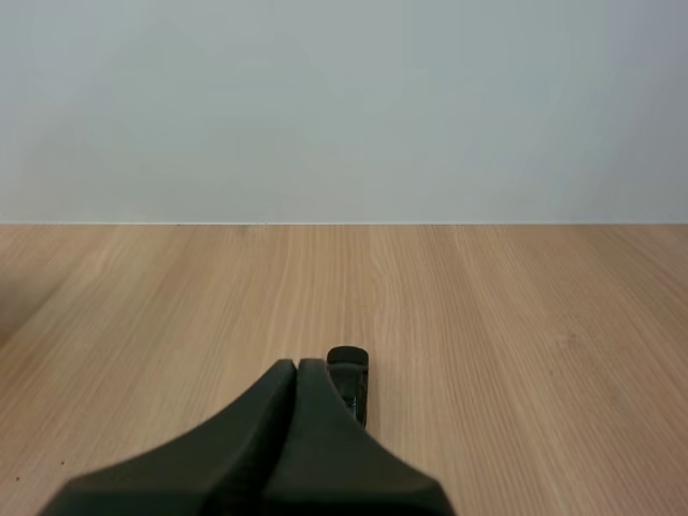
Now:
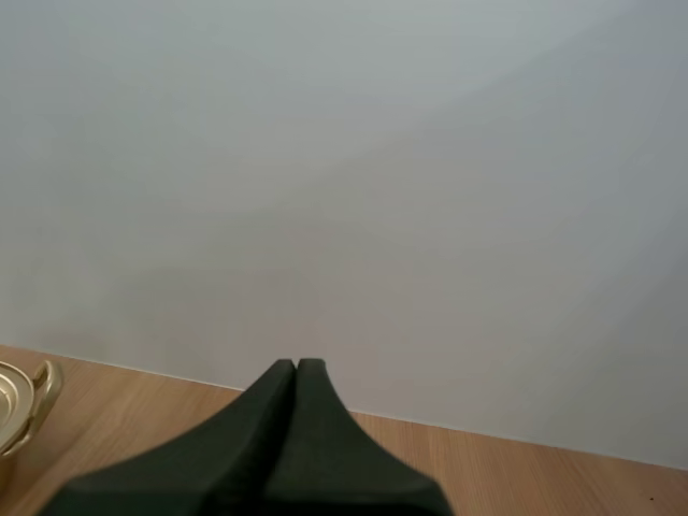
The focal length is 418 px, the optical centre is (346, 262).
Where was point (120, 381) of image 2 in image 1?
[95, 235]
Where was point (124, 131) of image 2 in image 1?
out of view
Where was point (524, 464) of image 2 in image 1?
[566, 247]
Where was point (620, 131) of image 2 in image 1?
out of view
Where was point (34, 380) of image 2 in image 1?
out of view
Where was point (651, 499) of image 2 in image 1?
out of view
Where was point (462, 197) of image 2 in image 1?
out of view
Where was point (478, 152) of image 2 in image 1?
out of view
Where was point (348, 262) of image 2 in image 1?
[323, 20]
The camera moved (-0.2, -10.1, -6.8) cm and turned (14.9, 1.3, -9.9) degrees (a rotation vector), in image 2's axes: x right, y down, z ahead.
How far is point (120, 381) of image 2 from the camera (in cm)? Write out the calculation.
Same point in image 1: (95, 235)
Lens distortion: small
Corrected for the turn = (95, 235) rotated by (-14.9, -1.3, 9.9) degrees = (80, 300)
Shift in y = 300 - 381 = -81 px
Pixels from centre = 300 - 262 = 38 px
Depth = (focal length * move down - pixels from centre * move ahead) / shift = (418 * (-10.1) - 38 * (-6.8)) / (-81) = (-4221.8 - (-258.4)) / (-81) = -3963.4 / (-81) = 48.9 cm
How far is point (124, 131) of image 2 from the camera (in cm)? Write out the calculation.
Same point in image 1: out of view, so can't triangulate
Estimated depth ≈ 39.5 cm
